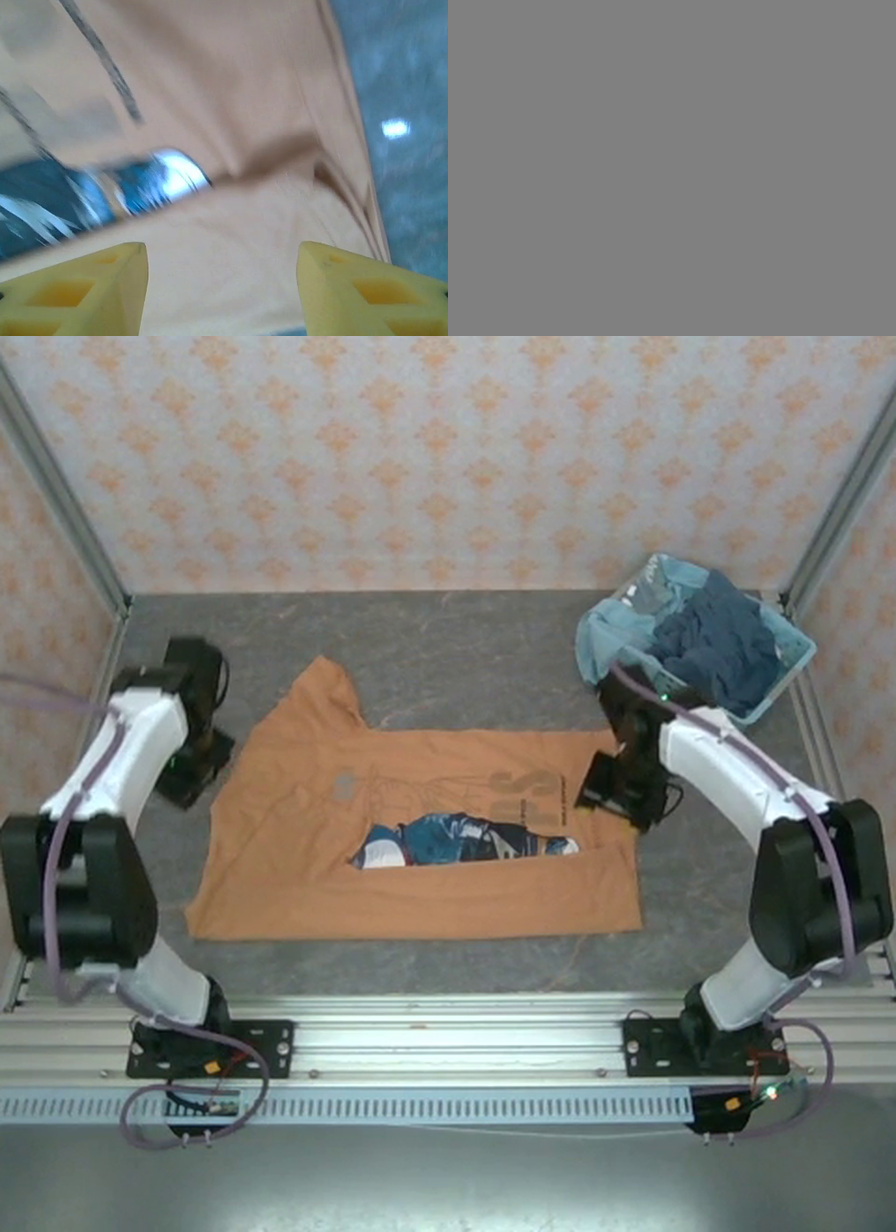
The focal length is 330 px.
- the cloth near (202, 33) lateral offset from jaws (centimetres; use signs: + is right): -0.9
- fingertips to the cloth near (202, 33) along approach axis (centimetres): 7.7
